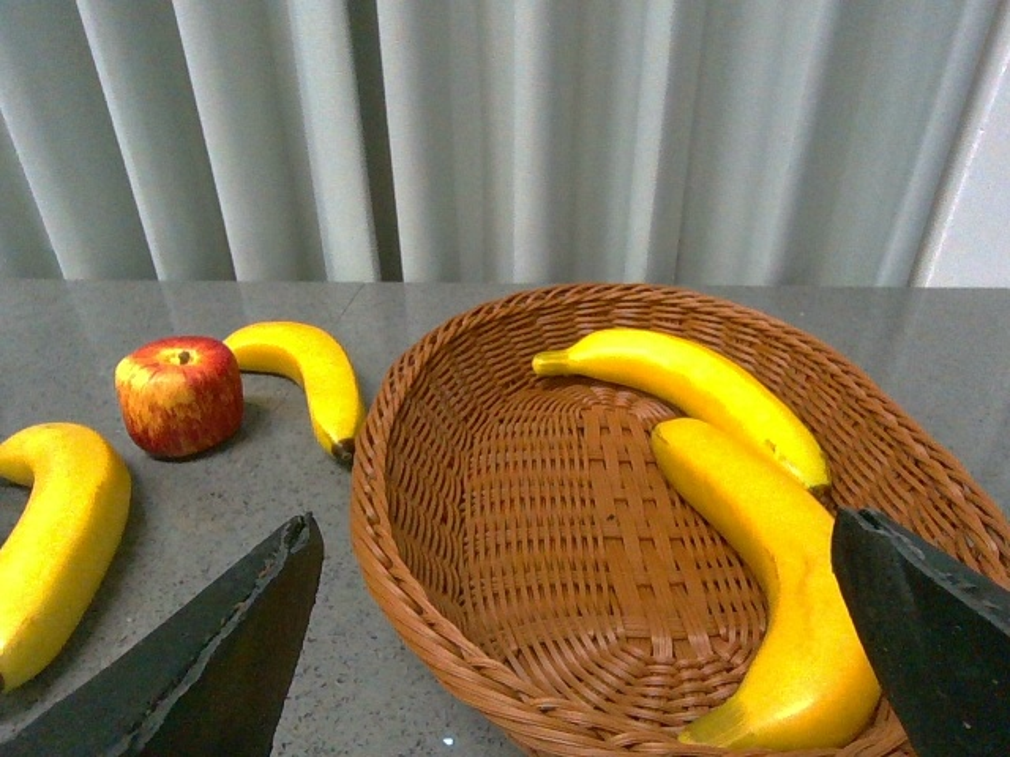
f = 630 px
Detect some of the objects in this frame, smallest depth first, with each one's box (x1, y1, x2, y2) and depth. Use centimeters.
yellow banana: [650, 418, 881, 751]; 19.4 cm
yellow banana: [0, 423, 131, 691]; 27.0 cm
brown wicker basket: [352, 284, 1010, 757]; 30.7 cm
red apple: [114, 336, 243, 459]; 35.8 cm
yellow banana: [532, 328, 830, 490]; 37.5 cm
yellow banana: [224, 322, 366, 462]; 42.4 cm
gray curtain: [0, 0, 1010, 285]; 58.0 cm

